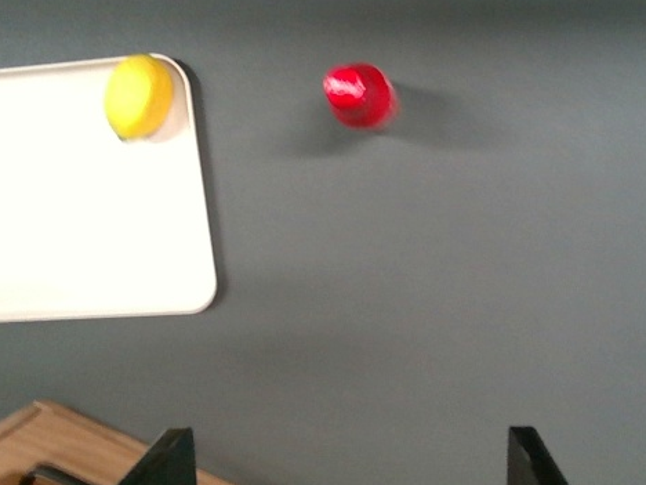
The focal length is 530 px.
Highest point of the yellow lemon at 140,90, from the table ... 0.049 metres
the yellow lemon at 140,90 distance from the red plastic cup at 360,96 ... 0.252 metres
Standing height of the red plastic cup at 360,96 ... 0.181 metres
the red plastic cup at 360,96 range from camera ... 0.351 metres
